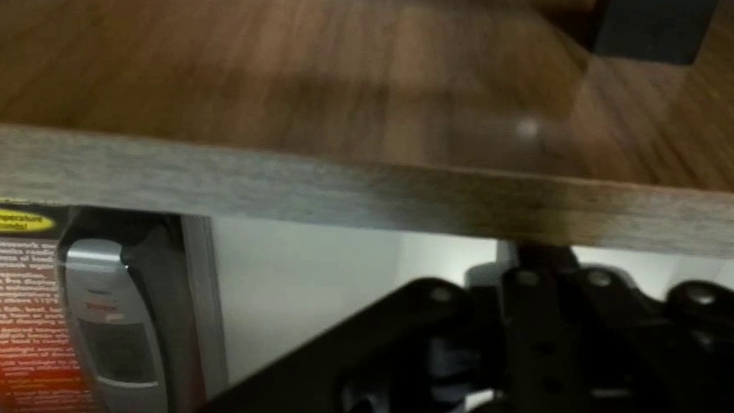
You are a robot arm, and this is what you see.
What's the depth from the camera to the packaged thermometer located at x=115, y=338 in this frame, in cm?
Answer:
27.4 centimetres
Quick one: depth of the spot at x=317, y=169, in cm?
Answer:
13.0 centimetres
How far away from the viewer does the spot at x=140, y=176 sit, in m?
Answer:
0.131 metres
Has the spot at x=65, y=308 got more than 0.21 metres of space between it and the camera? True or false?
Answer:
true
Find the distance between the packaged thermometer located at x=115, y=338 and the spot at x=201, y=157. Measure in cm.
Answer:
17.7 centimetres
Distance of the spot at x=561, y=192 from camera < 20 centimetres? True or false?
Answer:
true
